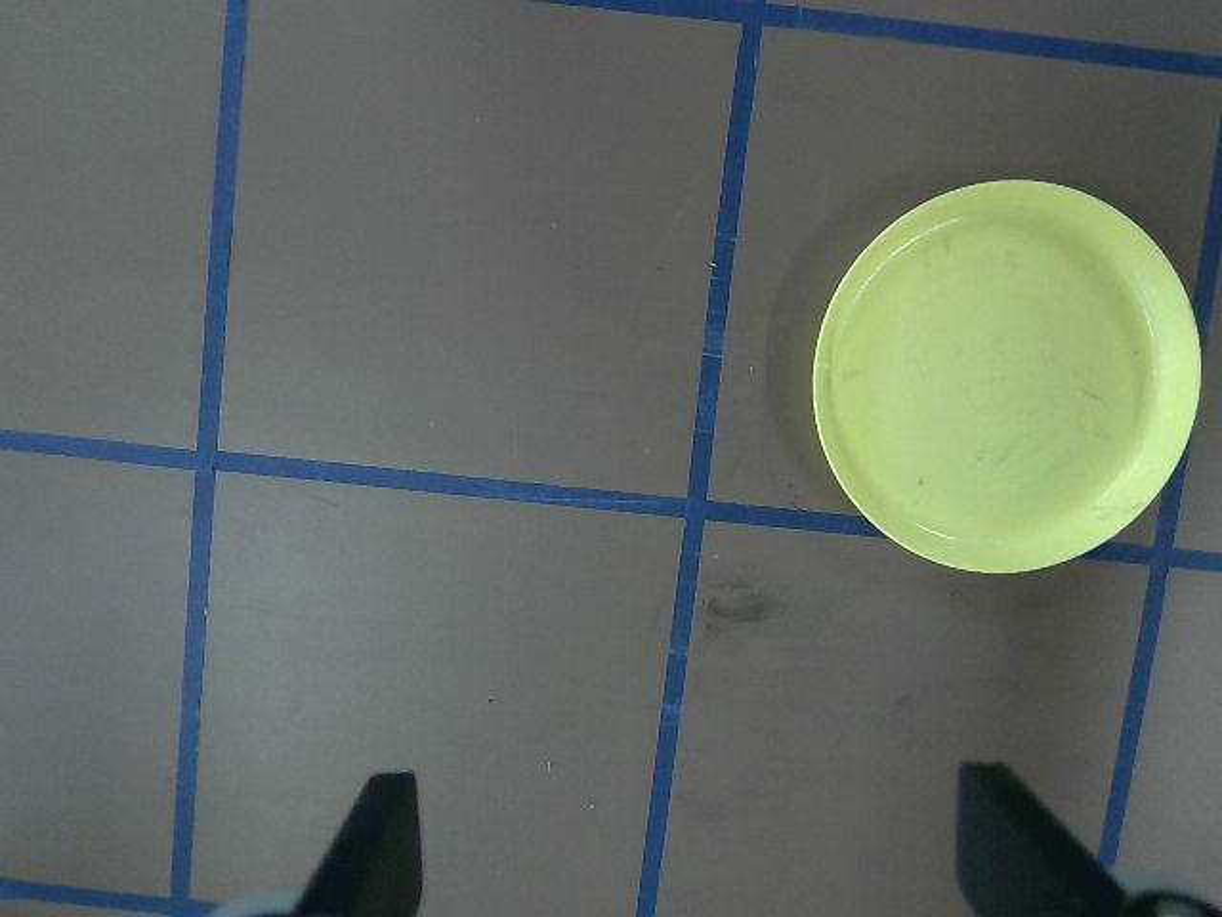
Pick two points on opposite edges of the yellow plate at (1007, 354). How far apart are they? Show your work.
Real span ~ 18.5 cm
Opposite edges: (1007, 182), (1007, 570)
Span in pixels = 570 - 182 = 388 px
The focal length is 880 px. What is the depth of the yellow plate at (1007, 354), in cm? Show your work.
Depth = focal length * real span / span in pixels = 880 * 18.5 / 388 = 42.0 cm
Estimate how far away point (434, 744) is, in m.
0.45
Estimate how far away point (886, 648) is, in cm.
44.9
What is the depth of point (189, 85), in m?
0.42
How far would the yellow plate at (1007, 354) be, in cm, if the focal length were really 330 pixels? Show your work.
Depth = focal length * real span / span in pixels = 330 * 18.5 / 388 = 15.7 cm
